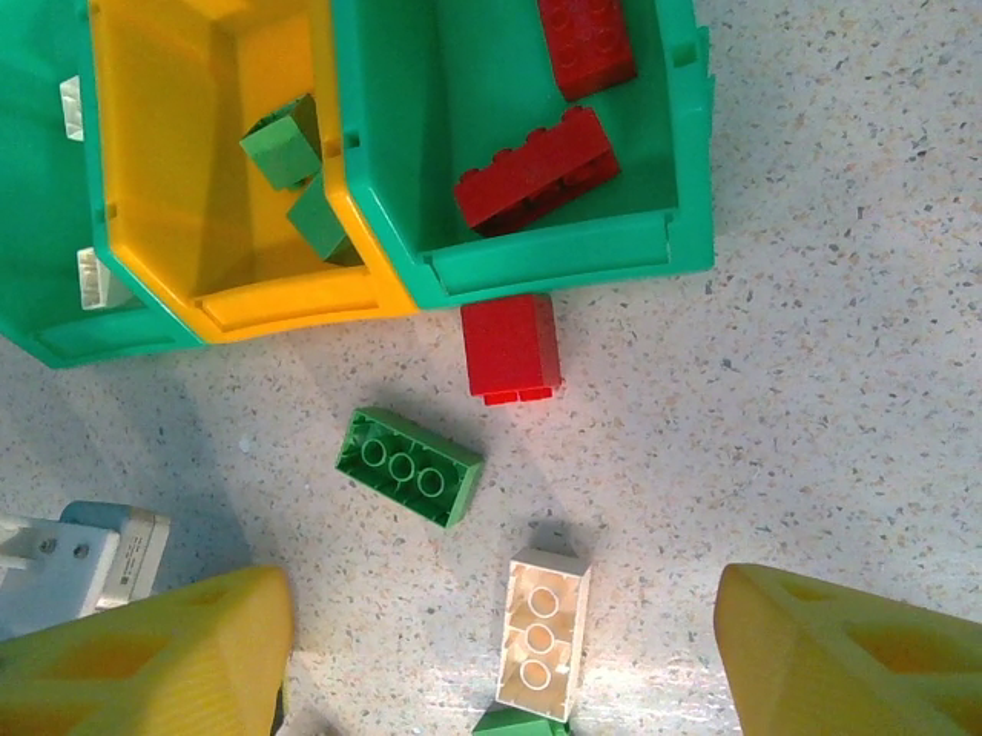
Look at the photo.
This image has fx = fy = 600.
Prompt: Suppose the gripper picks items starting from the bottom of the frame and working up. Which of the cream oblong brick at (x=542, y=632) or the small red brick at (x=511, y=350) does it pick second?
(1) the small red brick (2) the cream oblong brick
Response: (1)

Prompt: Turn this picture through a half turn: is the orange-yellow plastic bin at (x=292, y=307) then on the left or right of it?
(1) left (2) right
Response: (2)

